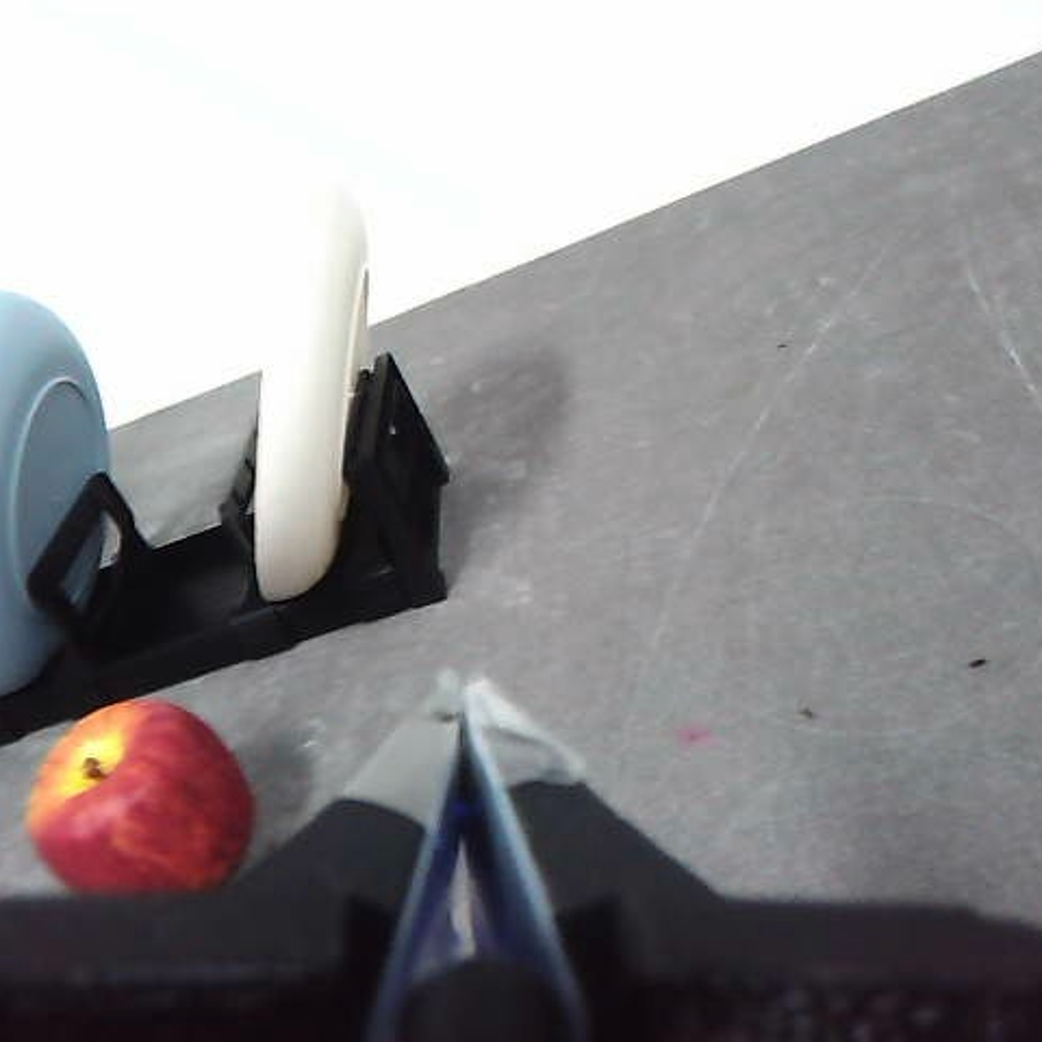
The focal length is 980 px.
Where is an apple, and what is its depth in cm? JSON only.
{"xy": [140, 797], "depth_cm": 32.2}
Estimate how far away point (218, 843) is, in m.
0.34
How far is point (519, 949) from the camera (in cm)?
8.9
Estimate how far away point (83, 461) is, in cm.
51.8
